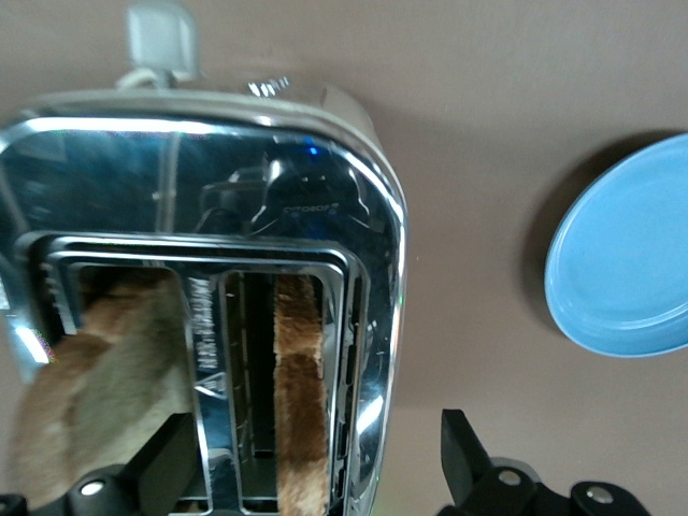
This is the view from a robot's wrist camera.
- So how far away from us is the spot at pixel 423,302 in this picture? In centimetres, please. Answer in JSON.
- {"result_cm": 36.9}
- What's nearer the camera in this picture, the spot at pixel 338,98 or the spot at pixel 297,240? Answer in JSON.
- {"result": "spot at pixel 297,240"}
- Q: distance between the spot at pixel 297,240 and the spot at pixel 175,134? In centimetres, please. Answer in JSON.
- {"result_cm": 4.9}
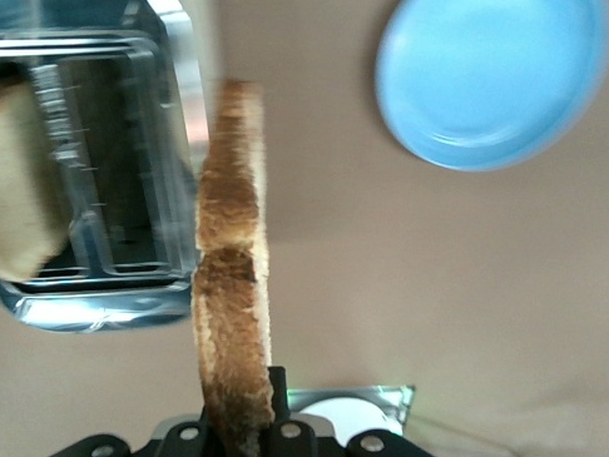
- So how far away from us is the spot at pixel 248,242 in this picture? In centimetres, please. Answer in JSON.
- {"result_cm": 12.9}
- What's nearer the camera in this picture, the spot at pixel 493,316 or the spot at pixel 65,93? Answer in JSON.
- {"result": "spot at pixel 65,93"}
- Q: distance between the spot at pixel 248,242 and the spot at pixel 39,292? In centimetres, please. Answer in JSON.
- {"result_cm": 24.7}
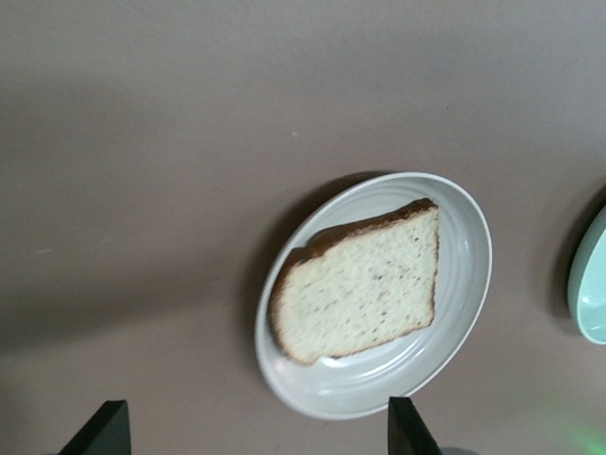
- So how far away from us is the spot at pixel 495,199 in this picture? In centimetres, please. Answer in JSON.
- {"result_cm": 36.9}
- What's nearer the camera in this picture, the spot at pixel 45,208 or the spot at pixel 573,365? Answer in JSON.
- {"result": "spot at pixel 45,208"}
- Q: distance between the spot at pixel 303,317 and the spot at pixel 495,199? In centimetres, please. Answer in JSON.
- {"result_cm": 19.5}
